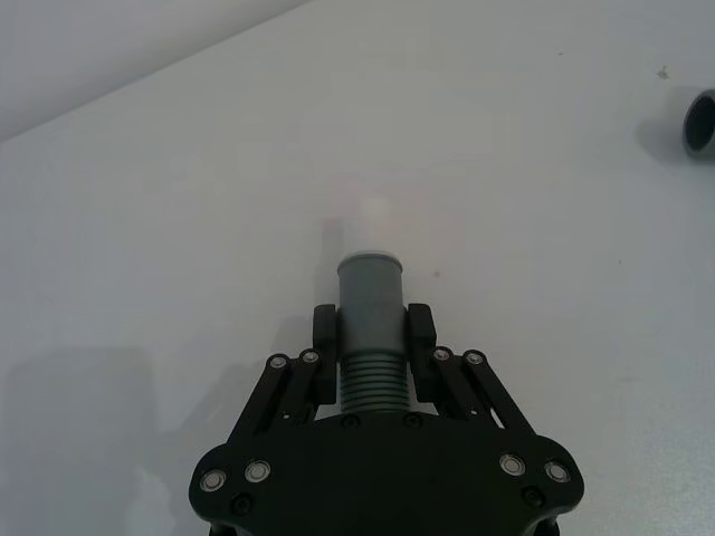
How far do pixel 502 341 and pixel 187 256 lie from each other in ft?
0.49

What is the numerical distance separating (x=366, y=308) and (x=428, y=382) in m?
0.03

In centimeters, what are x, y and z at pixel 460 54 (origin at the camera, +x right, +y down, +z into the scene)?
(6.2, -12.8, 25.9)

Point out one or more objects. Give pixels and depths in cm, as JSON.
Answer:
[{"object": "narrow grey cuff", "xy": [371, 286], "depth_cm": 16.0}]

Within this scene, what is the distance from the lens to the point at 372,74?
0.852 ft

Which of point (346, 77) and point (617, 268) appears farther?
point (346, 77)

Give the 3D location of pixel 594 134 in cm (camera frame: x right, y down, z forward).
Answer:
(12.0, -6.8, 21.9)

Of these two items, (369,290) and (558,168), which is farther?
(558,168)

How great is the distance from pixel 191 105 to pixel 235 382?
6.94 inches

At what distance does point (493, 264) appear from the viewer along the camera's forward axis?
191 millimetres

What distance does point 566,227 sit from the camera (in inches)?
7.72

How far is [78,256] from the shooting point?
0.22m

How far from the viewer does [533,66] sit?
24.6 cm

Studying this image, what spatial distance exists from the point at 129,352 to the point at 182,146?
12.1cm

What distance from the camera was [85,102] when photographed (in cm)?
29.1

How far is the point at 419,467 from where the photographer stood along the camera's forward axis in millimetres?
98

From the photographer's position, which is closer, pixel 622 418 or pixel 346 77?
pixel 622 418

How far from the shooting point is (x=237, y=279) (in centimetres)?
20.3
